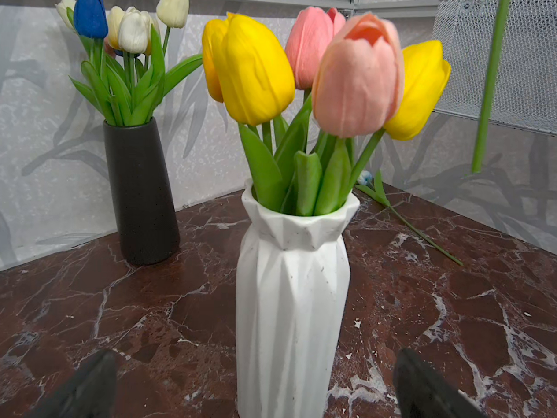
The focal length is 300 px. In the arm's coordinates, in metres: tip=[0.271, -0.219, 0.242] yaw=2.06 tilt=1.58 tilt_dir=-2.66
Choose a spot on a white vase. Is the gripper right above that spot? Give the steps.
White vase: at (292, 274)
Where the gripper would land: below the picture
Gap right in the picture ≈ 0.026 m
Gap up in the picture ≈ 0.077 m
Picture right, in the arm's axes = (cos(yaw), sin(yaw)) = (cos(2.06), sin(2.06)) = (-0.470, 0.883)
Picture up, in the arm's axes = (-sin(yaw), cos(yaw)) = (-0.883, -0.470)
Move = gap right * picture right + gap up * picture up = 0.026 * (-0.470, 0.883) + 0.077 * (-0.883, -0.470) = (-0.080, -0.013) m
Target = tip + move = (0.271, -0.219) + (-0.080, -0.013) = (0.191, -0.232) m
Length of the move = sqrt((-0.080)^2 + (-0.013)^2) = 0.081 m
Lined up (within 0.02 m)? 0.081 >= 0.02, so no
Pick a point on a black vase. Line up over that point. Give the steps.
Black vase: at (142, 199)
Where the gripper would land: below the picture
Gap right in the picture ≈ -0.156 m
Gap up in the picture ≈ 0.332 m
Picture right, in the arm's axes = (cos(yaw), sin(yaw)) = (cos(2.06), sin(2.06)) = (-0.470, 0.883)
Picture up, in the arm's axes = (-sin(yaw), cos(yaw)) = (-0.883, -0.470)
Move = gap right * picture right + gap up * picture up = -0.156 * (-0.470, 0.883) + 0.332 * (-0.883, -0.470) = (-0.220, -0.294) m
Target = tip + move = (0.271, -0.219) + (-0.220, -0.294) = (0.051, -0.513) m
Length of the move = sqrt((-0.220)^2 + (-0.294)^2) = 0.367 m
Lined up already (within 0.02 m)? 0.367 >= 0.02, so no
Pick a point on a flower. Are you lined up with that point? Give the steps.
Flower: at (357, 89)
Where the gripper would land: below the picture
Gap right in the picture ≈ 0.039 m
Gap up in the picture ≈ 0.052 m
Picture right, in the arm's axes = (cos(yaw), sin(yaw)) = (cos(2.06), sin(2.06)) = (-0.470, 0.883)
Picture up, in the arm's axes = (-sin(yaw), cos(yaw)) = (-0.883, -0.470)
Move = gap right * picture right + gap up * picture up = 0.039 * (-0.470, 0.883) + 0.052 * (-0.883, -0.470) = (-0.064, 0.010) m
Target = tip + move = (0.271, -0.219) + (-0.064, 0.010) = (0.207, -0.209) m
Length of the move = sqrt((-0.064)^2 + 0.010^2) = 0.065 m
Lined up (within 0.02 m)? 0.065 >= 0.02, so no
